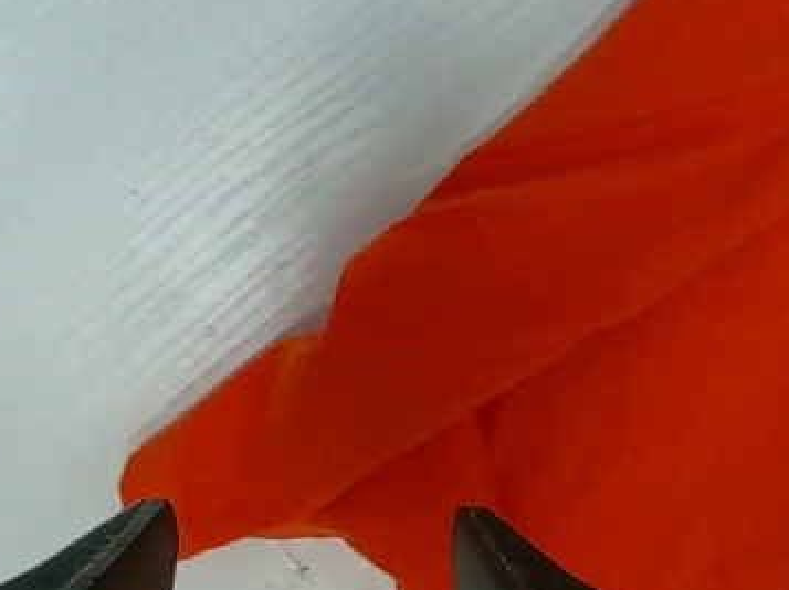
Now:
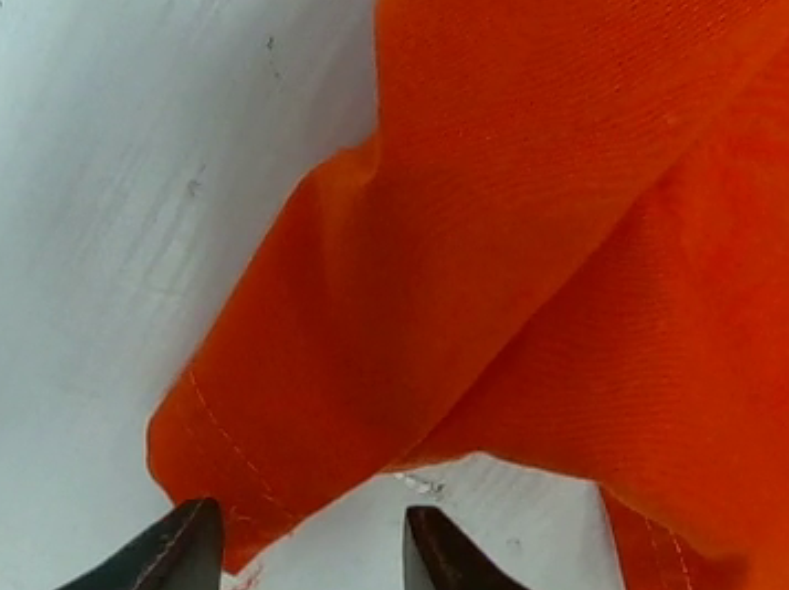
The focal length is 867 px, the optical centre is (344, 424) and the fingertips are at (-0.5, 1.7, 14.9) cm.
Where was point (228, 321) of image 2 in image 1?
[202, 407]
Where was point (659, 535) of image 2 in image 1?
out of view
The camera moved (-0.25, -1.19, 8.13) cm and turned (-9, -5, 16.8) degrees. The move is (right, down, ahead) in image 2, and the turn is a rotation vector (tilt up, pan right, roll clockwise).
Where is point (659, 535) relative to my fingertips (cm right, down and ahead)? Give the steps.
Match in image 1: out of view, so can't triangulate
Depth by eye ≈ 16.5 cm
Right of the camera = (x - centre x) * depth / focal length = (659 - 344) * 16.5 / 867 = 6.0 cm
Down from the camera = (y - centre y) * depth / focal length = (535 - 424) * 16.5 / 867 = 2.1 cm
Offset = (right, down, depth) - fingertips = (6.0, 2.1, 16.5) - (-0.5, 1.7, 14.9) = (6.5, 0.4, 1.6) cm
Would the fingertips close on that exact spot? no
